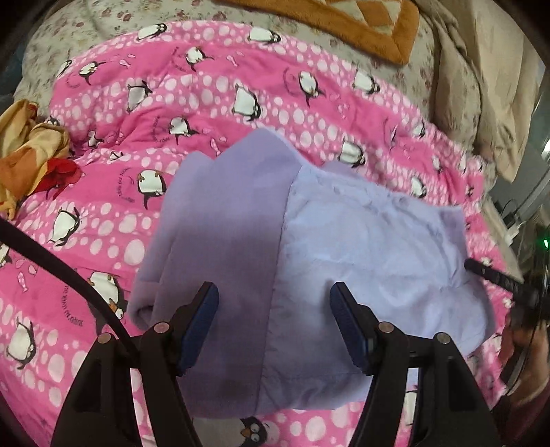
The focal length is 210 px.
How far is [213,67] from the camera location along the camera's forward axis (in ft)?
0.714

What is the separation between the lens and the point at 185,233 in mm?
137

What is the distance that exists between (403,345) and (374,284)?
0.076 m

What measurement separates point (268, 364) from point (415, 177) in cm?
42.2

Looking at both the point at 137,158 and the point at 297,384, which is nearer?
the point at 297,384

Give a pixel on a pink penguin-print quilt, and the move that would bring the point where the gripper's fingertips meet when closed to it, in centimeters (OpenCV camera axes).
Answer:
(240,113), offset (-4.5, -18.8, 11.5)

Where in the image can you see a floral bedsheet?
(113, 31)

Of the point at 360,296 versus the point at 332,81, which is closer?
the point at 360,296

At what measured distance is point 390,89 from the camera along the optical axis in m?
0.268

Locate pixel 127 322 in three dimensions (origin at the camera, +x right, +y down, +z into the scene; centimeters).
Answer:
(-10.2, 6.3, 11.0)

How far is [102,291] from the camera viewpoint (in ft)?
0.367

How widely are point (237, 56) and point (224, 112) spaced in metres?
0.095

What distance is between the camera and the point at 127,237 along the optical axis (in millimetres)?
150

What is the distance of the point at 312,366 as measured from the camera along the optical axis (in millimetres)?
98

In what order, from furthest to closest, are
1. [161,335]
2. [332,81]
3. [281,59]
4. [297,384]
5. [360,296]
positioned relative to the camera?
[332,81] > [281,59] > [360,296] > [297,384] > [161,335]

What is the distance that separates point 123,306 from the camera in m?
0.115

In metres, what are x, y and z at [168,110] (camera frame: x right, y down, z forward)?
(-0.141, -0.159, 0.221)

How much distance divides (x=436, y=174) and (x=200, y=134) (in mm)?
479

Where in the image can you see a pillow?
(458,97)

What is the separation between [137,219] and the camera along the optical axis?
16.5 centimetres
